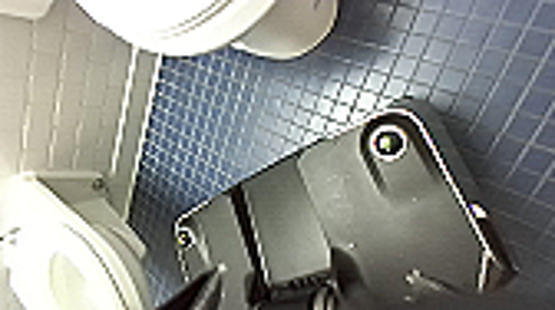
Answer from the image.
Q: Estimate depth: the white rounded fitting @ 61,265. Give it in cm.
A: 84.2 centimetres
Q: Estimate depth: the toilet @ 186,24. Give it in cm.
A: 45.7 centimetres
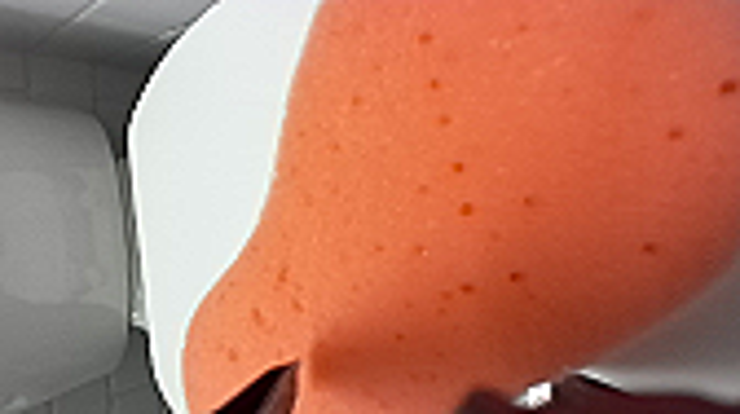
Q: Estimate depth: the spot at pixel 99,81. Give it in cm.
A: 55.9 centimetres
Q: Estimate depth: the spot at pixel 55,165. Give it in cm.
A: 38.6 centimetres
